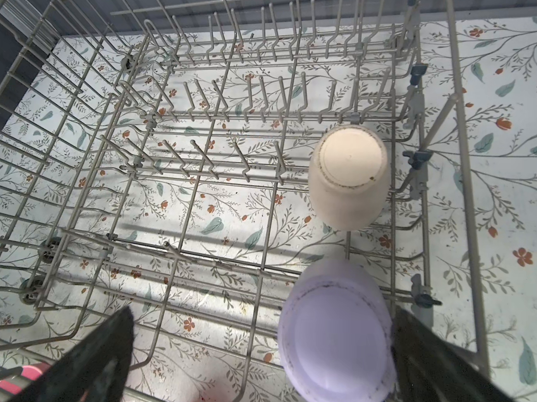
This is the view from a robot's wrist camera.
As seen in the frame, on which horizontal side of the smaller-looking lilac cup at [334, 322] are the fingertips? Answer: Left.
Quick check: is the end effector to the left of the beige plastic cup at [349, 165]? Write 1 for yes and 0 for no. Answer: 1
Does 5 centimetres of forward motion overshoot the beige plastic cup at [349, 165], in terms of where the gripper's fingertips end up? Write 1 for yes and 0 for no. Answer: 0
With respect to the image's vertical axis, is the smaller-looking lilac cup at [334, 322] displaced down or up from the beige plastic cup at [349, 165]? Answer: Down.
